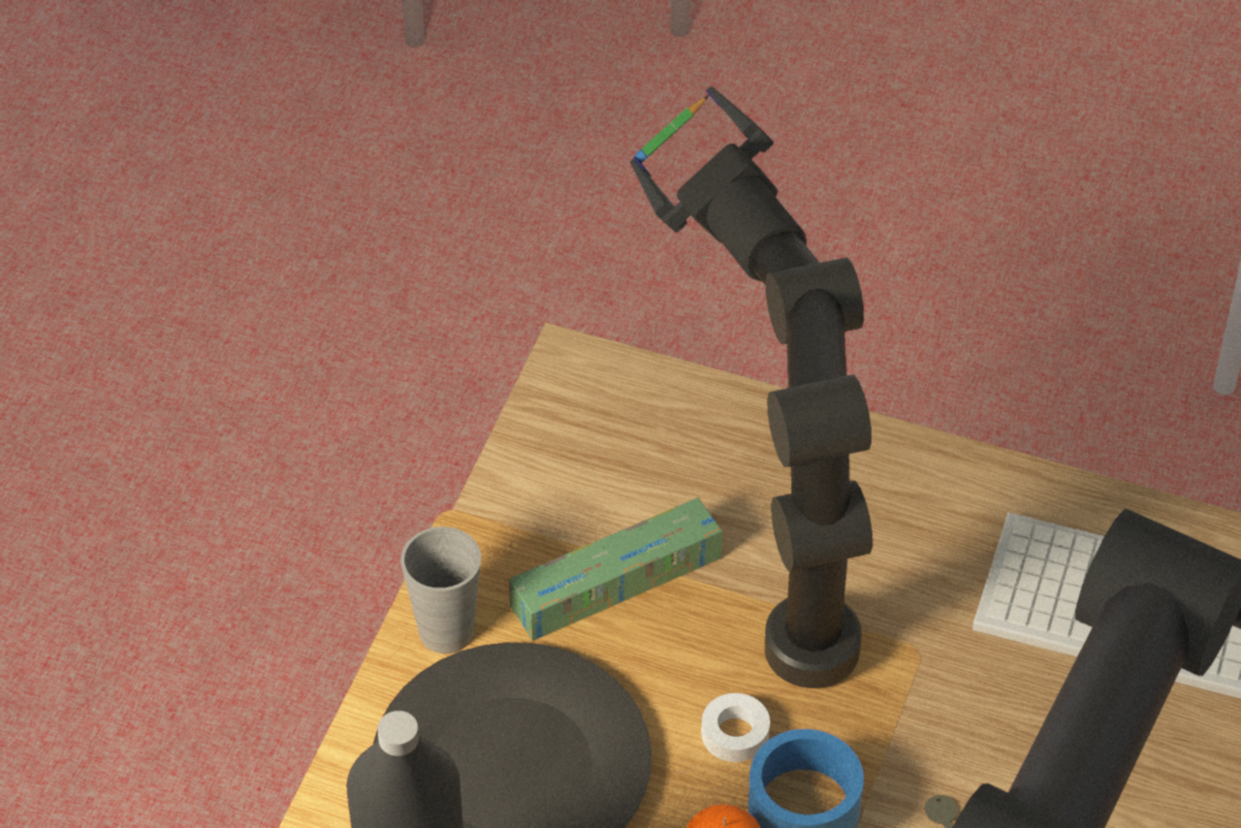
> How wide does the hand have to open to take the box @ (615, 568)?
To grasp the box @ (615, 568), the gripper must open about 0.06 m.
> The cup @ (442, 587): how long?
The real-world length of the cup @ (442, 587) comes to approximately 0.11 m.
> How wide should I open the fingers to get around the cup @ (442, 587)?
The cup @ (442, 587) is approximately 0.06 m in width.
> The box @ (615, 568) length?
The estimate for the length of the box @ (615, 568) is 0.20 m.
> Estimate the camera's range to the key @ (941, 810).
The range from the camera to the key @ (941, 810) is 2.76 m.
